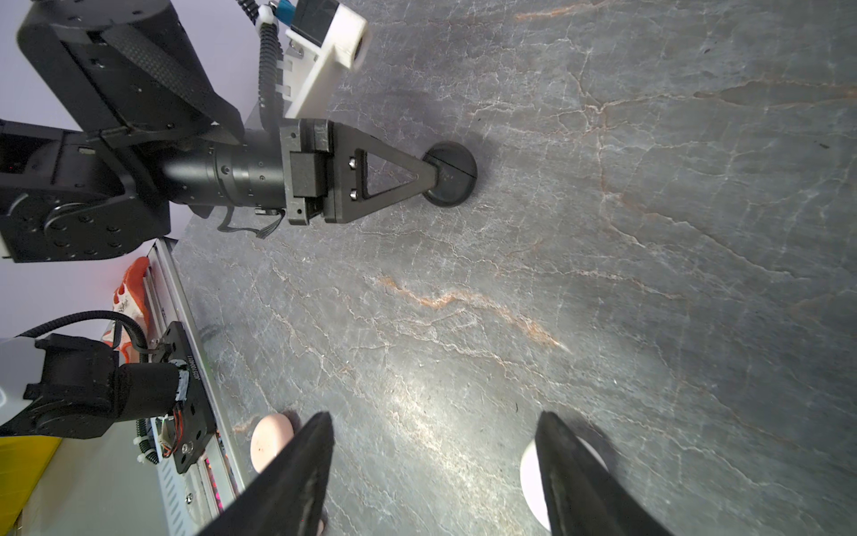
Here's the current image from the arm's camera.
Operator: I need to center on the round black charging case at (450, 174). Shift left or right?
A: left
B: right
Robot: B
Operator: Horizontal and vertical move so the jaws point at the closed white case at (531, 478)?
A: 59 millimetres right, 99 millimetres down
B: 59 millimetres left, 99 millimetres up
C: 59 millimetres right, 99 millimetres up
D: 59 millimetres left, 99 millimetres down
Robot: A
